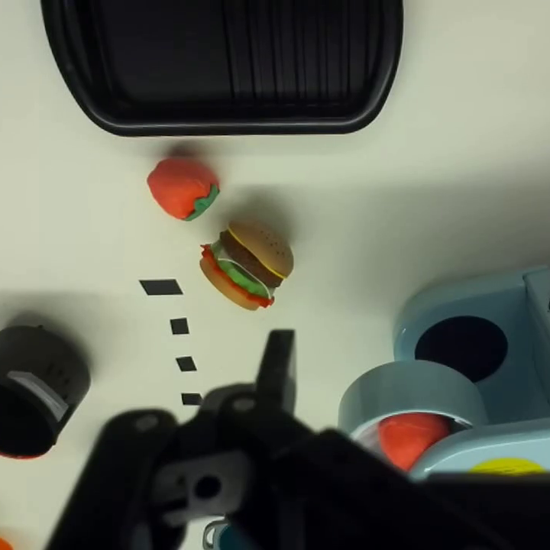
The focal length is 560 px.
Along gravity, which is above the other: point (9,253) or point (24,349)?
point (24,349)
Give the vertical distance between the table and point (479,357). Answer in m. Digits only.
0.06
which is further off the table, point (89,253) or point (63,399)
point (63,399)
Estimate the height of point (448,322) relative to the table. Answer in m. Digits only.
0.04
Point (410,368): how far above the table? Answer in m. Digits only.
0.15
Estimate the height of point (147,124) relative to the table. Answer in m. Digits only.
0.02
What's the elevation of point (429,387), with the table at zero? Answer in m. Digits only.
0.17
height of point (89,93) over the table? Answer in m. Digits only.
0.02
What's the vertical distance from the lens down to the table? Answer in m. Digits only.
0.46
